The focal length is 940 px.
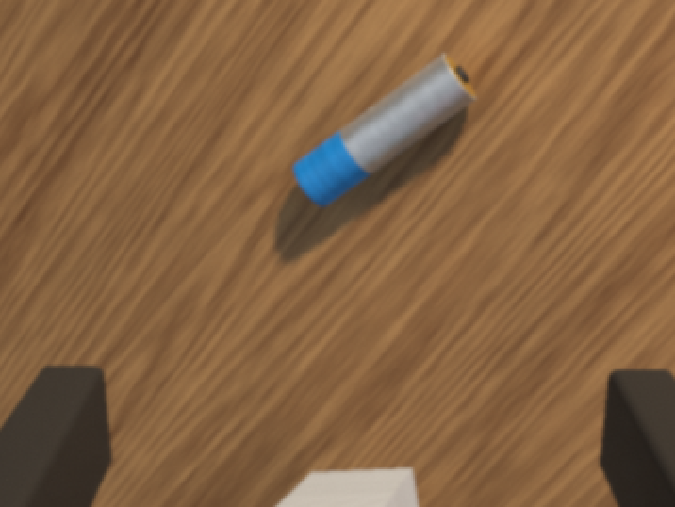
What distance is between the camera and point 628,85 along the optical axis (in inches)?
9.05

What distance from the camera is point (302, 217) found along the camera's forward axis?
26.3 cm

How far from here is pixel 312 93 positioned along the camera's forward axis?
0.844ft

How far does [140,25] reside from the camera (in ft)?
0.892

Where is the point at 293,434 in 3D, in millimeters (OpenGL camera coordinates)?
(-13, -52, -272)

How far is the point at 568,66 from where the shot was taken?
0.768ft

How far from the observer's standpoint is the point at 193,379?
0.281m

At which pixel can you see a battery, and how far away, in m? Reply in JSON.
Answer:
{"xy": [385, 130], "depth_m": 0.237}

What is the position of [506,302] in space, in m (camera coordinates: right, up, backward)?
(0.045, -0.013, -0.247)

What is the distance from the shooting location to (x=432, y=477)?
26.0 cm

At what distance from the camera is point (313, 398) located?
0.881 ft
